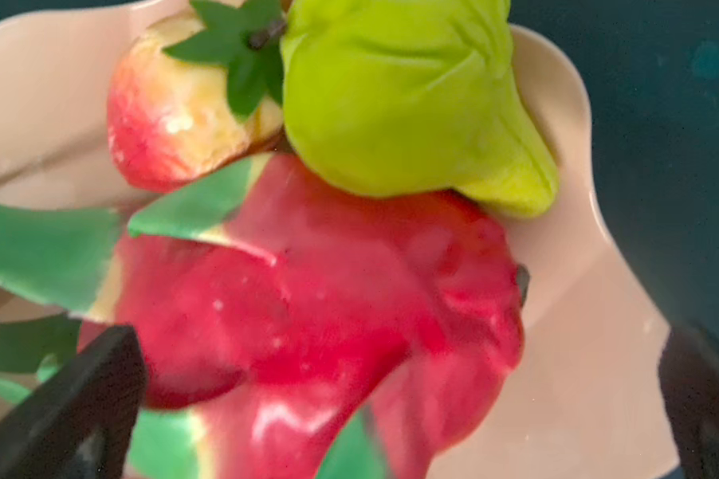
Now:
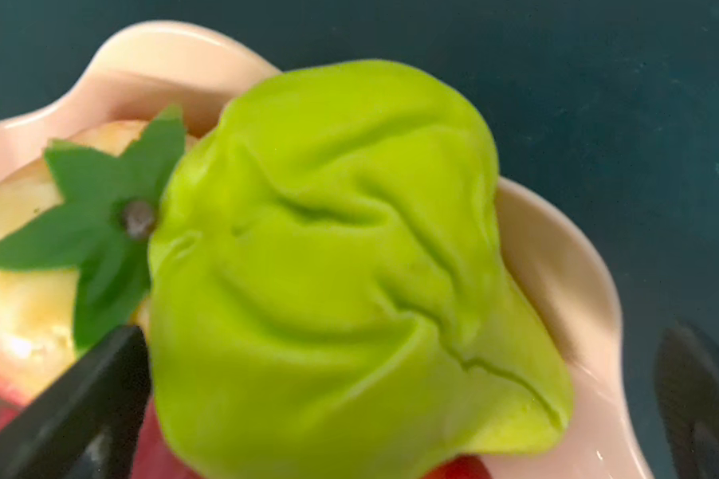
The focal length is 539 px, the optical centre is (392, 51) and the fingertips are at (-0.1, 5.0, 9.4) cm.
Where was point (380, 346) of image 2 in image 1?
[452, 58]
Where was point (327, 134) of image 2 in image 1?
out of view
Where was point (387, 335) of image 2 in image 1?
[456, 53]
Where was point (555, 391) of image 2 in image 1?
[545, 166]
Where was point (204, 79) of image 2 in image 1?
out of view
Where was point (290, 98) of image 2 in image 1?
out of view
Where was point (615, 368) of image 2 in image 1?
[586, 157]
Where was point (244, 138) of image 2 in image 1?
out of view
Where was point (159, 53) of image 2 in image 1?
out of view
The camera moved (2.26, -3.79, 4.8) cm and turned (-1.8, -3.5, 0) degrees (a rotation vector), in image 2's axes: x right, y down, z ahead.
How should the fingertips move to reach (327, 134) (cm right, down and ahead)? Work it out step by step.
In image 1: out of view, so can't triangulate
Depth by eye ≈ 8.9 cm
Right of the camera = (x - centre x) * depth / focal length = (327 - 392) * 8.9 / 539 = -1.1 cm
Down from the camera = (y - centre y) * depth / focal length = (134 - 51) * 8.9 / 539 = 1.4 cm
Offset = (right, down, depth) - fingertips = (-1.1, 1.4, 8.9) - (-0.1, 5.0, 9.4) = (-1.0, -3.6, -0.5) cm
Is that point where the fingertips would close? no
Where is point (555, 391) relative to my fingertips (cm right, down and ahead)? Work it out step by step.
In image 1: (545, 166)
Lens distortion: small
Corrected for the turn = (545, 166) rotated by (1.8, 3.5, 0) degrees = (580, 150)
Parallax in y = 150 - 391 = -241 px
Pixels from centre = 150 - 51 = 99 px
Depth = (focal length * move down - pixels from centre * move ahead) / parallax = (539 * (-3.79) - 99 * 4.8) / (-241) = (-2042.81 - 475.2) / (-241) = -2518.01 / (-241) = 10.4 cm
Right of the camera ≈ 3.2 cm
Down from the camera ≈ 6.1 cm
Offset = (right, down, depth) - fingertips = (3.2, 6.1, 10.4) - (-0.1, 5.0, 9.4) = (3.3, 1.1, 1.0) cm
Is that point where the fingertips would close? maybe
